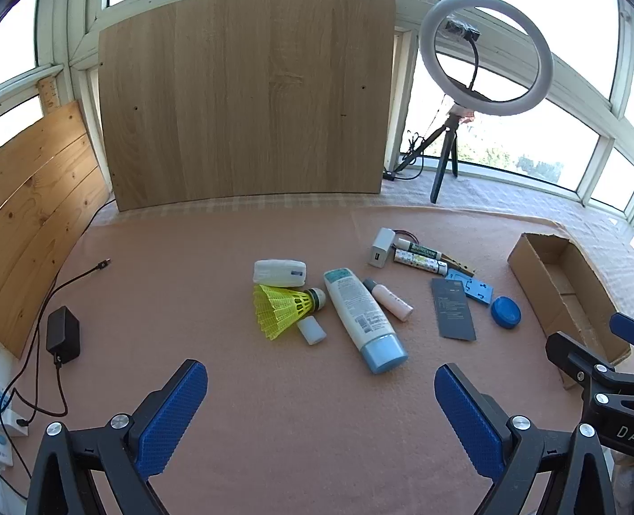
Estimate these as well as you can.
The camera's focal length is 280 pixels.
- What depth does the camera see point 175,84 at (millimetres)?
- 372mm.
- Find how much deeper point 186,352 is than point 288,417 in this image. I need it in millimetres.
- 44mm.
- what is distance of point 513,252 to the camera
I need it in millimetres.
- 386mm.
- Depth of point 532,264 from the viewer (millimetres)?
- 336mm.
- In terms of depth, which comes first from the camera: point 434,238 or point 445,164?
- Point 434,238.
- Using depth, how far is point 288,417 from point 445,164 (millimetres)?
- 534mm.
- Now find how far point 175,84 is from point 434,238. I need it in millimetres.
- 531mm.
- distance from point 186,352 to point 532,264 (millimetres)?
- 503mm.
